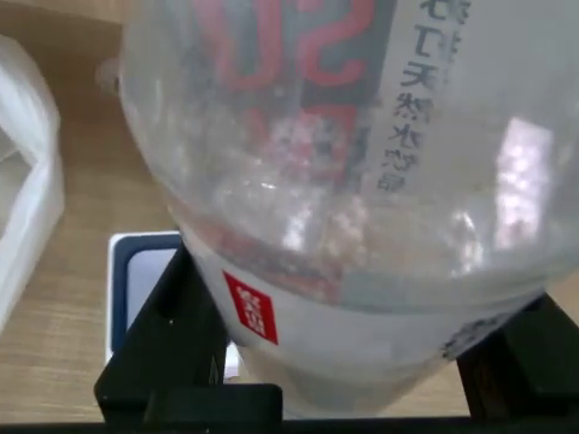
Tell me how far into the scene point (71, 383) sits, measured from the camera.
0.321 meters.

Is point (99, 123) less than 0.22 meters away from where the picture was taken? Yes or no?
No

